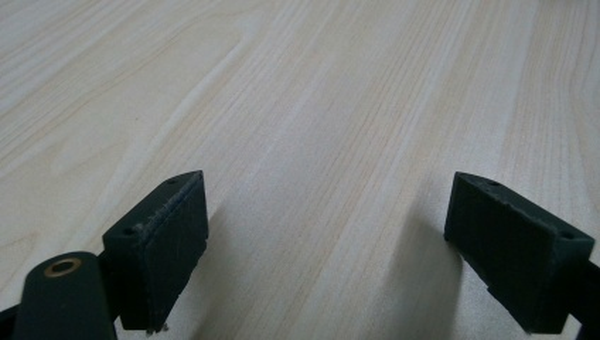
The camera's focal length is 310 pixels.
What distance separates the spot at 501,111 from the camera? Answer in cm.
about 13 cm
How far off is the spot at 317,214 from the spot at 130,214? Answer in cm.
about 6 cm
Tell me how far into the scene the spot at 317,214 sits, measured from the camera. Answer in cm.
about 11 cm
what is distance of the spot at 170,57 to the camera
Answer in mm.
about 142 mm
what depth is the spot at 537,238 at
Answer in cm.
about 6 cm
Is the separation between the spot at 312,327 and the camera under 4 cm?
nope
